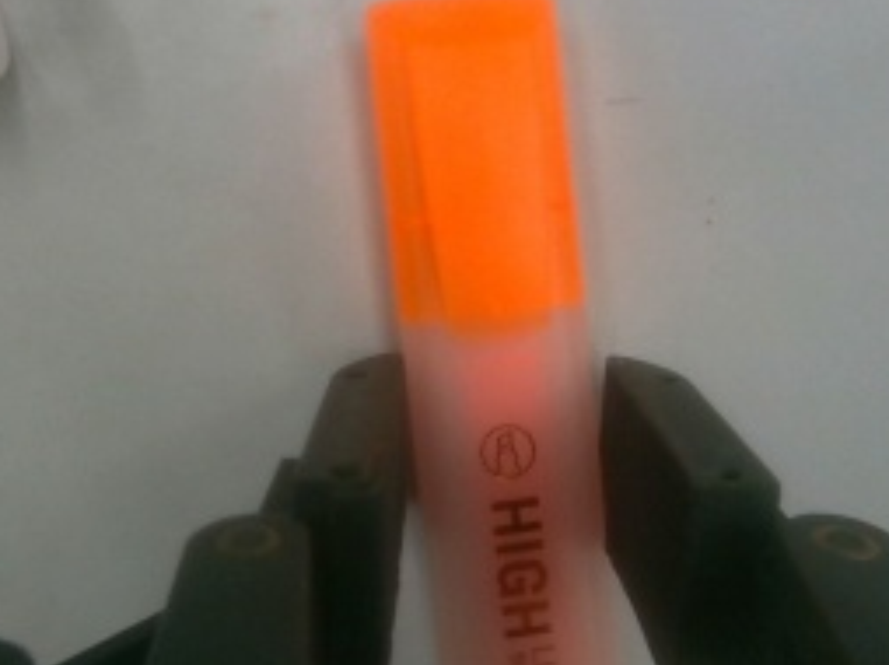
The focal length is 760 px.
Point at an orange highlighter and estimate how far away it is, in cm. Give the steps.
Pixel: (467, 47)
Endpoints: (409, 400), (594, 381)
Size in the image = √((594 - 409)² + (400 - 381)²) = 186 px
Physical size ≈ 2.1 cm
Distance = focal length × physical size / size in the image = 760 × 2.1 / 186 = 8.6 cm
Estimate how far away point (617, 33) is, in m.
0.107
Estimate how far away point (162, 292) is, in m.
0.105
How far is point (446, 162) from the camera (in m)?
0.093
